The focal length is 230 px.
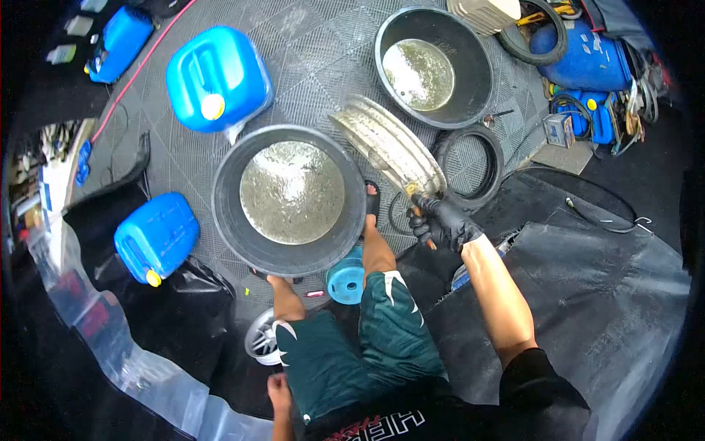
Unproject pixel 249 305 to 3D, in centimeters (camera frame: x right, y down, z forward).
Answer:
(-63.5, 53.5, 119.1)

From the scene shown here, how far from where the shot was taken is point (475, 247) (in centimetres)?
32.7

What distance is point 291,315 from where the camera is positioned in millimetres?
663

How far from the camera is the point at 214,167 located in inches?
34.82

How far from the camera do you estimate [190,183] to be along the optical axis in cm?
87.6

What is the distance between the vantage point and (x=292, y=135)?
2.550 feet

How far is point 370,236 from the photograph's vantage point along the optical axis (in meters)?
0.878

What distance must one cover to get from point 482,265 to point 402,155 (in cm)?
27.2

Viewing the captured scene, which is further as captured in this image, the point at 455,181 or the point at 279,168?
the point at 455,181

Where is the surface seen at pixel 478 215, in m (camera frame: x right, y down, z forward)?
(0.671, -0.009, 1.082)

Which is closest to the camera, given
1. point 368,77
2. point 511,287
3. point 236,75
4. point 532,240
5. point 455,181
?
point 511,287

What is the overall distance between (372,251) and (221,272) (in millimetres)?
877

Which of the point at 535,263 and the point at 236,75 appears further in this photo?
the point at 535,263

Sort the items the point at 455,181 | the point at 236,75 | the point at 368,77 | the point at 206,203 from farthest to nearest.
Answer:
the point at 455,181
the point at 206,203
the point at 368,77
the point at 236,75

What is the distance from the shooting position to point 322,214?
104.0 centimetres

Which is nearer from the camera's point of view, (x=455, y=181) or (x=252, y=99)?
(x=252, y=99)

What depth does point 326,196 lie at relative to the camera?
39.91 inches

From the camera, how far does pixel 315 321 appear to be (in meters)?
0.665

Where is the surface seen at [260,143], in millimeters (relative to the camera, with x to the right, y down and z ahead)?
(-377, -299, 827)

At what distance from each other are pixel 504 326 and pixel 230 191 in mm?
1020

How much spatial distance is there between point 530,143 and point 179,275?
2.185 metres

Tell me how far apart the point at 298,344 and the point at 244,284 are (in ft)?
2.472

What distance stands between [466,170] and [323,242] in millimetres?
812
